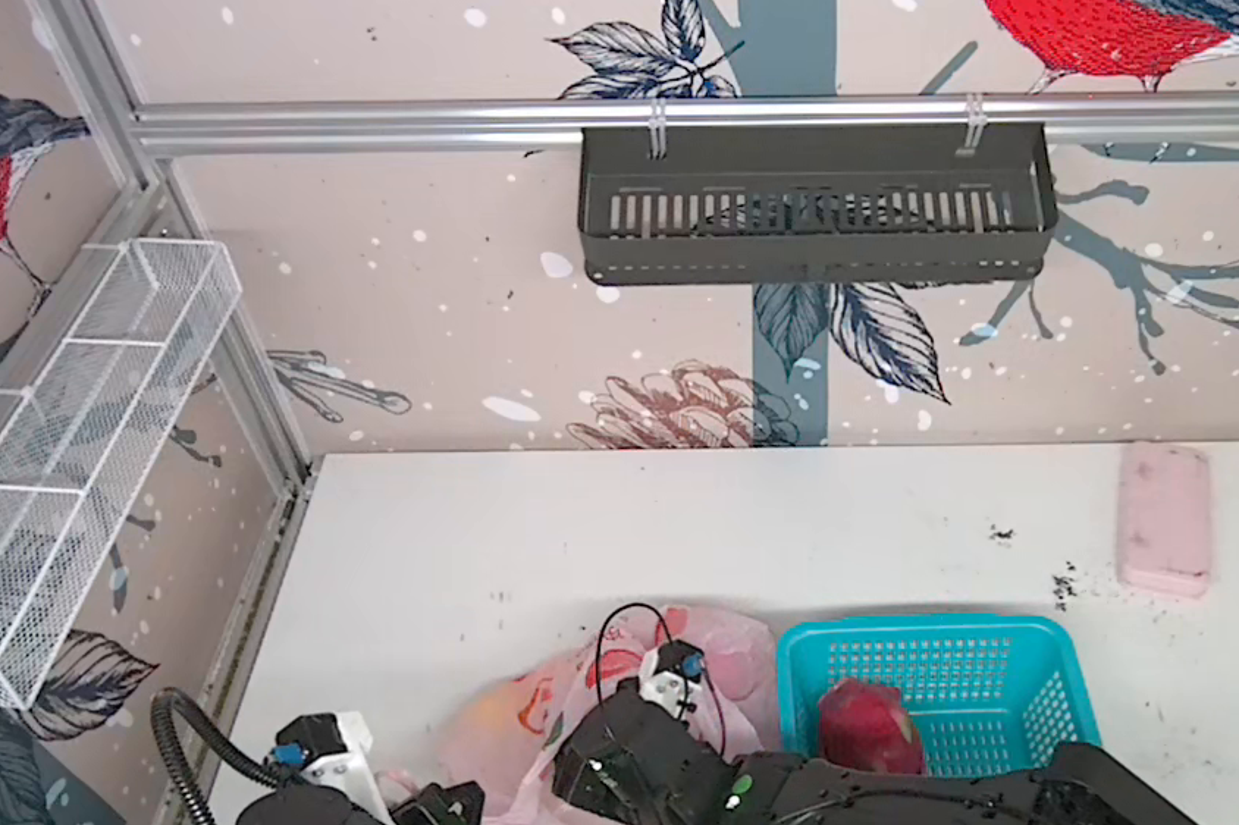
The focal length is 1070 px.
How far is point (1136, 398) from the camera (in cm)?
125.8
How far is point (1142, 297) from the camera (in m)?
1.15
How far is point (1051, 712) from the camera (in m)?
0.95
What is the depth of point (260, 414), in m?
1.21
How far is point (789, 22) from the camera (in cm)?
94.2
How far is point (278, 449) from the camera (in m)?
1.24
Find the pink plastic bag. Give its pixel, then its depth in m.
(498, 743), 0.932 m
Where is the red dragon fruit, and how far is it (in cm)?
(863, 725), 91.8 cm
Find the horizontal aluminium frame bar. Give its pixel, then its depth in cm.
(153, 122), 96.3 cm
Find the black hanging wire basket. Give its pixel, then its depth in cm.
(659, 203), 97.3 cm
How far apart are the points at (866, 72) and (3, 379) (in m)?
0.76
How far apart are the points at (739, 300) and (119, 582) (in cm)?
66.2
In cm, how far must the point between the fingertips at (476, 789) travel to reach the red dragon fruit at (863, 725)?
33.4
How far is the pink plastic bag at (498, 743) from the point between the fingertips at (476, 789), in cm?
17.4
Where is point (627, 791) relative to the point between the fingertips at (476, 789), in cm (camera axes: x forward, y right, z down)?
-3.9, 11.2, -0.7
